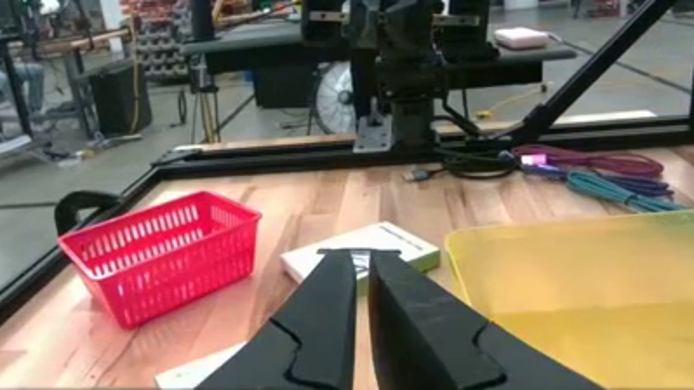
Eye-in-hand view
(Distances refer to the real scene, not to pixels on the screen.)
**Question:** Calculate the distance from point column 54, row 87 to point column 54, row 155.
**Answer:** Around 2.8 feet

**Question:** Depth estimate for point column 155, row 21, please.
**Answer:** Around 12.0 feet

**Question:** Depth ordering question: point column 143, row 354 in front of point column 54, row 155 relative to the camera?
**Answer:** Yes

**Question:** From this vantage point, how far off is point column 597, row 188?
**Answer:** Around 2.0 feet

**Question:** Is the separation between point column 54, row 87 and the camera under 26 feet?
**Answer:** Yes

**Question:** Work out how far point column 428, row 169 is from the camera's viewpoint.
**Answer:** Around 2.4 feet

**Question:** How far into the scene is point column 49, row 181, counting from the camera?
**Answer:** Around 9.0 feet

